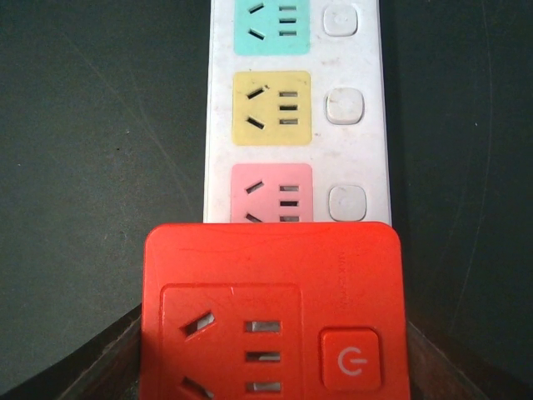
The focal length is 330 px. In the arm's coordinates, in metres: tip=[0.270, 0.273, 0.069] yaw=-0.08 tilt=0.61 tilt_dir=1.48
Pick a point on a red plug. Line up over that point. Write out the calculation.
Red plug: at (261, 312)
Spot straight below the gripper: (272, 314)
Error right in the image ≈ -0.002 m
Error up in the image ≈ 0.005 m
Image right, in the arm's axes = (cos(yaw), sin(yaw)) = (cos(-0.08), sin(-0.08)) = (0.997, -0.080)
Image up, in the arm's axes = (-sin(yaw), cos(yaw)) = (0.080, 0.997)
Move = error right * image right + error up * image up = -0.002 * (0.997, -0.080) + 0.005 * (0.080, 0.997) = (-0.002, 0.005) m
Goal = tip + move = (0.270, 0.273) + (-0.002, 0.005) = (0.268, 0.278) m
Length of the move = sqrt((-0.002)^2 + 0.005^2) = 0.005 m
Lined up to begin with (within 0.02 m)? 0.005 < 0.02, so yes
